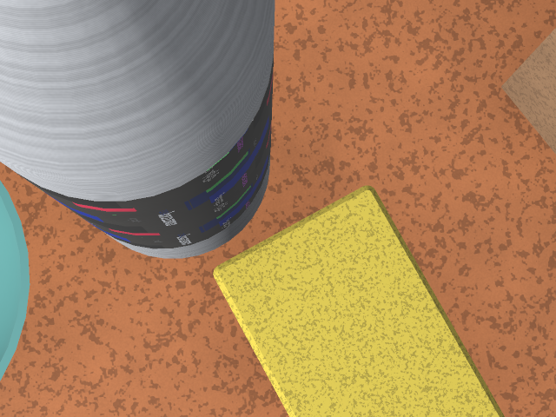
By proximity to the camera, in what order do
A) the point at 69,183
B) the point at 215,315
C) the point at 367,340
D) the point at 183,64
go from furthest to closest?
the point at 215,315, the point at 367,340, the point at 69,183, the point at 183,64

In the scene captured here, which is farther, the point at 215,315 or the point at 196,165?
the point at 215,315

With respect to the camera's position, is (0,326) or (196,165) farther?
(0,326)

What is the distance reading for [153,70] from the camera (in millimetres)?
162

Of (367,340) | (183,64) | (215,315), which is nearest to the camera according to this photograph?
(183,64)

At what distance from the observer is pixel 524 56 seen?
37.8 cm

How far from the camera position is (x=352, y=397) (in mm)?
320

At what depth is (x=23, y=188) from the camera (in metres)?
0.368

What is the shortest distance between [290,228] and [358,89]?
0.250 ft

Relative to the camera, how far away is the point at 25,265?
1.079ft

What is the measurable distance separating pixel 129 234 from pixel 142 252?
6.7cm

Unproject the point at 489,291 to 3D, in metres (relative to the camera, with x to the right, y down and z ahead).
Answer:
(0.083, 0.032, 0.364)

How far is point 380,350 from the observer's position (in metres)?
0.323

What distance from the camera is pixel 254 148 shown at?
0.252 meters

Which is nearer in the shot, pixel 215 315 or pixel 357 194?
pixel 357 194

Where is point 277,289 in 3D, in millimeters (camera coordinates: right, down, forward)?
(0, 28, 325)

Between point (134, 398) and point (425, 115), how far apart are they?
159mm

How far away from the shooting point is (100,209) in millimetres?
231

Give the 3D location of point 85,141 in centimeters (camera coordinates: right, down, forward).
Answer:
(-3.5, -1.2, 17.1)

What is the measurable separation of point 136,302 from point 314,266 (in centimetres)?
7.8

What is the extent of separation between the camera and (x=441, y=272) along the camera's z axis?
365 millimetres

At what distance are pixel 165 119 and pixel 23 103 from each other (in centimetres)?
2.6
